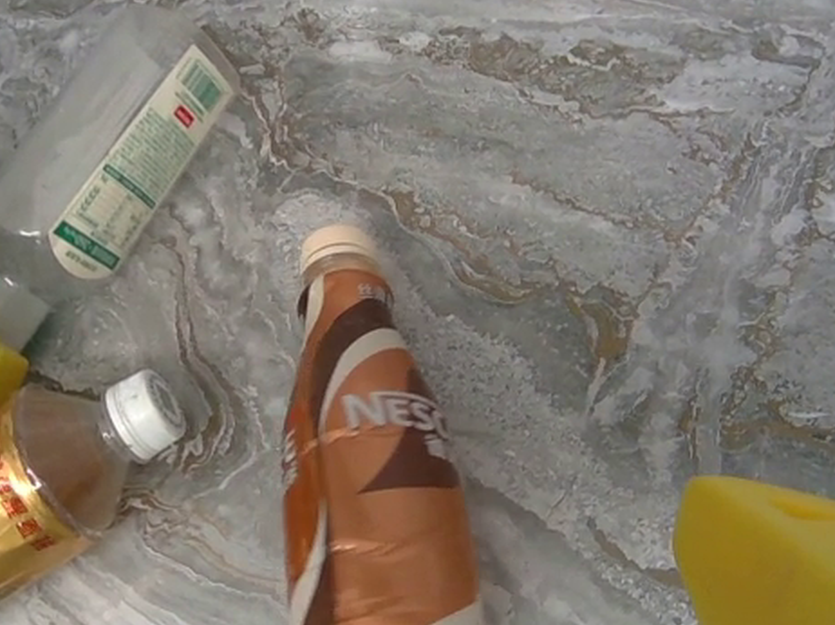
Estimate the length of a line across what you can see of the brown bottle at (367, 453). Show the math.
Real size ≈ 4.9 cm
Edges: (285, 458), (447, 450)
Apparent size = √((447 − 285)² + (458 − 450)²) = 162 px
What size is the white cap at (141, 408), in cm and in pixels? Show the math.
Real size ≈ 2.9 cm
Edges: (124, 380), (165, 446)
Apparent size = √((165 − 124)² + (446 − 380)²) = 78 px
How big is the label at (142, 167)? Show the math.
Real size ≈ 12.9 cm
Edges: (67, 271), (214, 68)
Apparent size = √((214 − 67)² + (271 − 68)²) = 251 px
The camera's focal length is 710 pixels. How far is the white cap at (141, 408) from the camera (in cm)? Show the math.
Distance from the camera = focal length × real size / apparent size = 710 × 2.9 / 78 = 26.4 cm
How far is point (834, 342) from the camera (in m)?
0.23
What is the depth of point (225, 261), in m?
0.34
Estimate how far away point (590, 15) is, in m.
0.34
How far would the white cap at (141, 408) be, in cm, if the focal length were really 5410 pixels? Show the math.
Distance from the camera = focal length × real size / apparent size = 5410 × 2.9 / 78 = 201.1 cm
